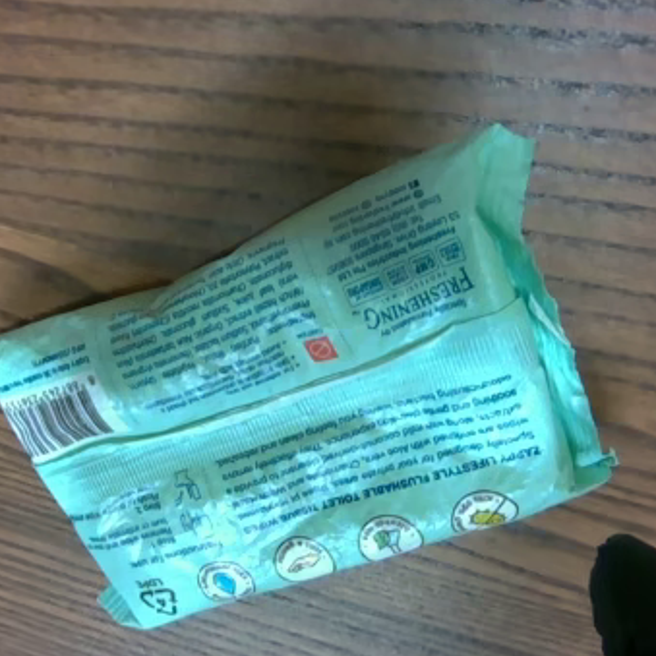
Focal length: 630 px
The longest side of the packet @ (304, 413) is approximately 11.1 centimetres.
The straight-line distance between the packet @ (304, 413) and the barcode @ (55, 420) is 5.3 centimetres.
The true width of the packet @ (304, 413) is 6.8 centimetres.
